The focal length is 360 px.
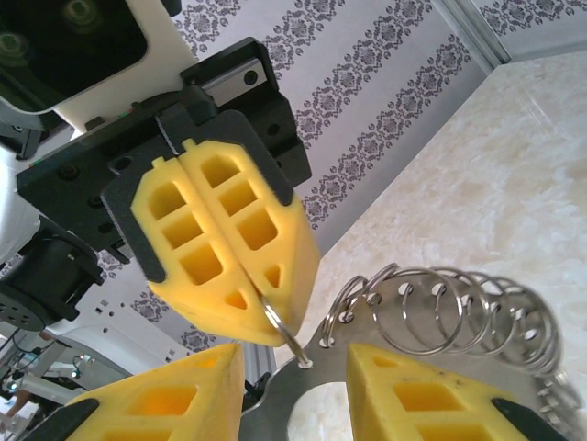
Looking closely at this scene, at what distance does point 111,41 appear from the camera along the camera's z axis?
0.333 ft

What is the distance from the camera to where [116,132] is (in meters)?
0.123

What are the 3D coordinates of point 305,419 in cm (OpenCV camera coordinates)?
(1.7, 26.8, 49.4)

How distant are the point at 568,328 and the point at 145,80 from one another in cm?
37.7

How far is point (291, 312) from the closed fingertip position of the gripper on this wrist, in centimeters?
1.3

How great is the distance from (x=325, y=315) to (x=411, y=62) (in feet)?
1.757

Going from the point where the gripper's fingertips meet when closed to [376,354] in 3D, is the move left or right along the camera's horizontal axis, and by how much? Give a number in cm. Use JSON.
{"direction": "right", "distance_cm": 1.8}

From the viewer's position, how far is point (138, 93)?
0.132 metres

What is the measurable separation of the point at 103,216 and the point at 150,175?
1.65 inches

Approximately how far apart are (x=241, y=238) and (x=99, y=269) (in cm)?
37.5

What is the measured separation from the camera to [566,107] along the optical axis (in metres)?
0.489

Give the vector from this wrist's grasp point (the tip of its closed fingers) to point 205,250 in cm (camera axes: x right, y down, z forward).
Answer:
(-2.7, -2.8, 1.4)

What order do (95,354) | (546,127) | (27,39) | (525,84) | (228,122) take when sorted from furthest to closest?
(525,84), (546,127), (95,354), (228,122), (27,39)

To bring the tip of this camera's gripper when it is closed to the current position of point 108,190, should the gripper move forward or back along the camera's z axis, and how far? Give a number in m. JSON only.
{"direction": "forward", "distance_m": 0.021}

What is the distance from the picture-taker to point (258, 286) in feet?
0.333

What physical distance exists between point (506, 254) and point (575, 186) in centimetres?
10.5

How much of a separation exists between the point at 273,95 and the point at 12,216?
0.864 feet

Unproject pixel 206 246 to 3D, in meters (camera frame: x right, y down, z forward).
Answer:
(-0.026, 0.007, 0.106)

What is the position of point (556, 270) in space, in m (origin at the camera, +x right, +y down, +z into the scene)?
(0.262, 0.046, 0.356)

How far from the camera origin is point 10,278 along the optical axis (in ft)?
1.175

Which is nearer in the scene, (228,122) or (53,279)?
(228,122)

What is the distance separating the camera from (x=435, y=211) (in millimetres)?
571

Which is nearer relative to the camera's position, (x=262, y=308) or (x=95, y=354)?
(x=262, y=308)

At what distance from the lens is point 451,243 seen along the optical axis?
49.6 cm

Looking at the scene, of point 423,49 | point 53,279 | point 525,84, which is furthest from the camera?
point 423,49

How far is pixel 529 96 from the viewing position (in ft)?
1.873

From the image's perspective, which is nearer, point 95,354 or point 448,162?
point 95,354
